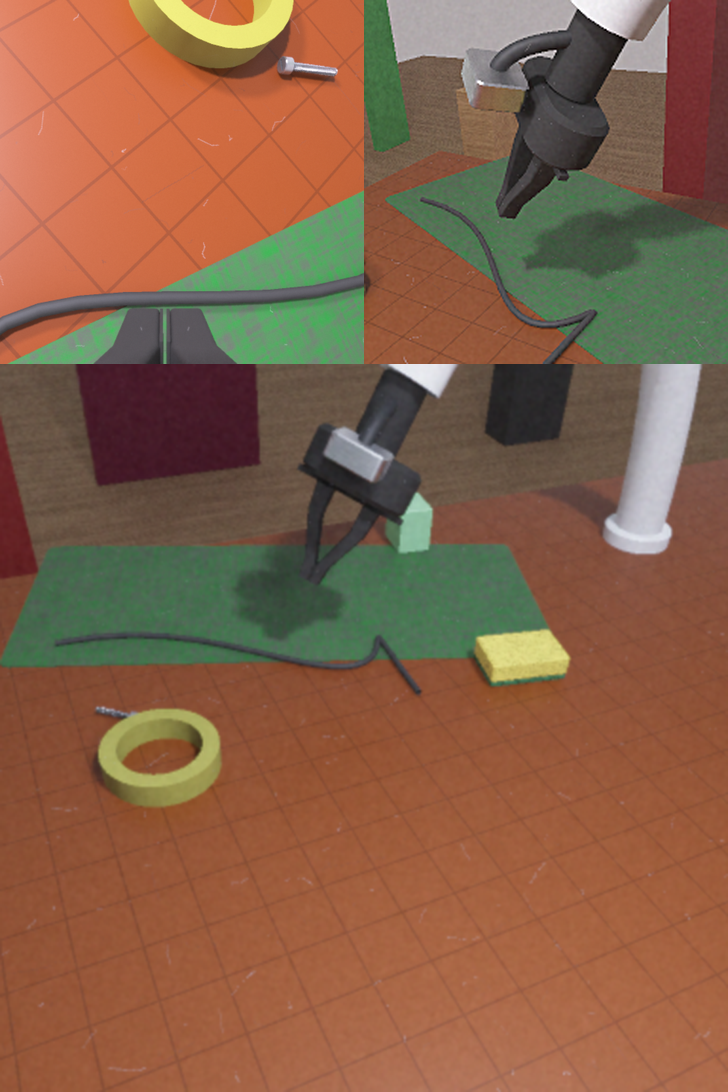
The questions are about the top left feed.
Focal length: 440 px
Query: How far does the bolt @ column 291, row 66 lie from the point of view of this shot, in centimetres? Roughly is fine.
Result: ~29cm
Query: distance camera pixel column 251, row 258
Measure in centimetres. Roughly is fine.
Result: ~25cm
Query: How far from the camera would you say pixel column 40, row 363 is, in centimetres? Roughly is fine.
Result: ~20cm
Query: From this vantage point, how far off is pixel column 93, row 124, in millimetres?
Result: ~238mm
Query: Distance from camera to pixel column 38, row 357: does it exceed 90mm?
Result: yes
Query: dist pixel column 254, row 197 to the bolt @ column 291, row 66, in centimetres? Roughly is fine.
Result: ~9cm
